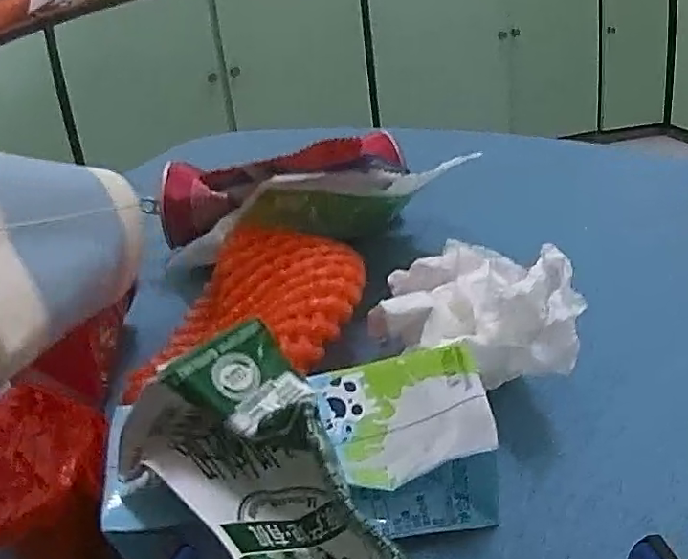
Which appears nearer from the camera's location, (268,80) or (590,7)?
(268,80)

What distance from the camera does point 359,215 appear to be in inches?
10.81

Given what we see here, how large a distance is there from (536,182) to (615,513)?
0.289 m

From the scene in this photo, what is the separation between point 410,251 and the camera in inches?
12.90

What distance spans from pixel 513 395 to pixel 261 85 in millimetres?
1548

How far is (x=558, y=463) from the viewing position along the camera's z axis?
17.8 cm

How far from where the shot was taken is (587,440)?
18.4 cm

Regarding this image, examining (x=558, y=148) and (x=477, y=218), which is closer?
(x=477, y=218)

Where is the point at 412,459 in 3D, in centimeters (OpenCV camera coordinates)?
(1.9, 4.9, 15.5)

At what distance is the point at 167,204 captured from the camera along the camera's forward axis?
323 millimetres

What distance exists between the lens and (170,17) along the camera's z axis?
1.431 m

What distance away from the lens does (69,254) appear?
0.155m

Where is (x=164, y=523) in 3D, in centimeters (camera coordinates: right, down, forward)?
(-5.0, 6.3, 14.3)

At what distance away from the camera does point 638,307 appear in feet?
0.808

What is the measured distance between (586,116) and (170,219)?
2101mm

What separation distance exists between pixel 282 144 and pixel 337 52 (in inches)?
47.06

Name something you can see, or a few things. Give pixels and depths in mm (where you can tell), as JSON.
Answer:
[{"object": "red bag", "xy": [31, 466], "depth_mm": 154}, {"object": "foam net", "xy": [279, 290]}, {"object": "paper cup", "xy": [17, 261], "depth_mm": 136}, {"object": "tablecloth", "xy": [606, 477], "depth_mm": 169}]

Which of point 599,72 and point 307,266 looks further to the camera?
point 599,72
